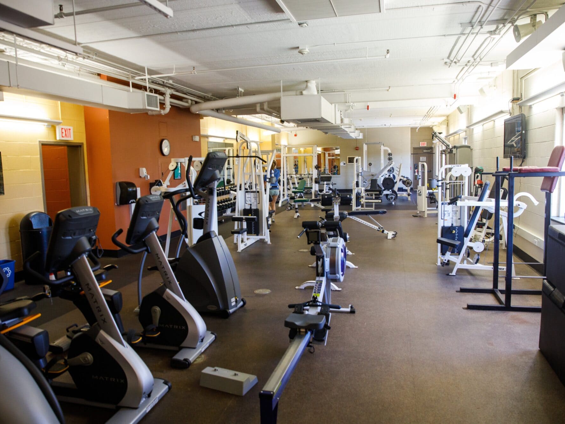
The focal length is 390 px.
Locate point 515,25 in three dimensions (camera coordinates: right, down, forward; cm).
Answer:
(263, -210, 436)

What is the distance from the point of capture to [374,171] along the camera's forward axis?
59.0ft

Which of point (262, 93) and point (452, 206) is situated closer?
point (452, 206)

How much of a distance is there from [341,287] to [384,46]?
10.5 ft

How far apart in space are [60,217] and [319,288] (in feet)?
6.80

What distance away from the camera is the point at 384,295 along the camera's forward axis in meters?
4.51

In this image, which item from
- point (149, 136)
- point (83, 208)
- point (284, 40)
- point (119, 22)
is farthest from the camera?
point (149, 136)

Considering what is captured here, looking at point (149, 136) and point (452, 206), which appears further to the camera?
point (149, 136)

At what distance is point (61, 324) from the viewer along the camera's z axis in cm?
388

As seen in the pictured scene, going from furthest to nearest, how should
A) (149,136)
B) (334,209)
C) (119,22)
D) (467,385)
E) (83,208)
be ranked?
(149,136)
(334,209)
(119,22)
(467,385)
(83,208)

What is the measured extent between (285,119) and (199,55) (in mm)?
2102

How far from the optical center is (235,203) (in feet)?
25.4

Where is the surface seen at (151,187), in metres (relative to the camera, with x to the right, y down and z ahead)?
(-2.47, -0.47, 7.44)

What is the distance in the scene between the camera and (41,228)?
536 centimetres

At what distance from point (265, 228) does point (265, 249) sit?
60cm

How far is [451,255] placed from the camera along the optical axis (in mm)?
6036

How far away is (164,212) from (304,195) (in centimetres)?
990

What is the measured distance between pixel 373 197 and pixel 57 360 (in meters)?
12.6

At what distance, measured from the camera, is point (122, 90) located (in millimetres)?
5529

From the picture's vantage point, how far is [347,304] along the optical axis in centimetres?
424

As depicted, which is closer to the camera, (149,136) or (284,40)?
(284,40)

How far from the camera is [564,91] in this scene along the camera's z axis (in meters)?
4.70

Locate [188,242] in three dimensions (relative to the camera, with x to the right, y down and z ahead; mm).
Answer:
(-1505, 495, 6296)
